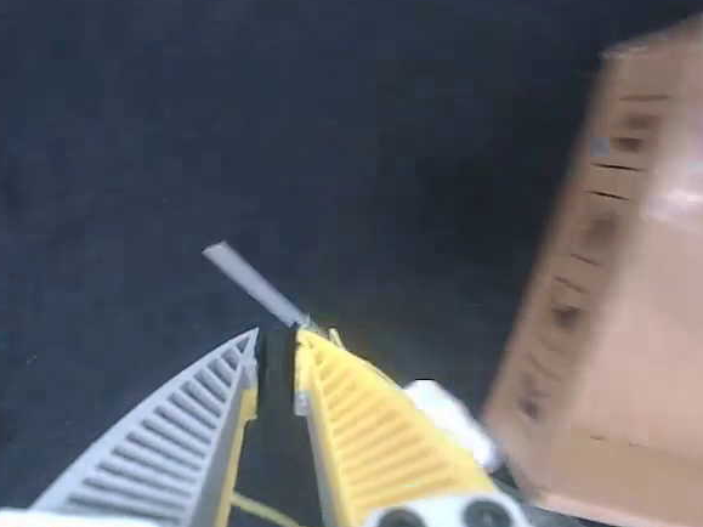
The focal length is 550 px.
> Verify: the point at column 624, row 366 has smaller depth from the camera than the point at column 640, row 148. Return a boolean.
False
> Is the point at column 556, row 162 nearer to the point the photo was taken from than the point at column 132, row 505? Return a boolean.
False
> depth from camera for the point at column 107, row 115
Report lengths in mm.
189 mm.
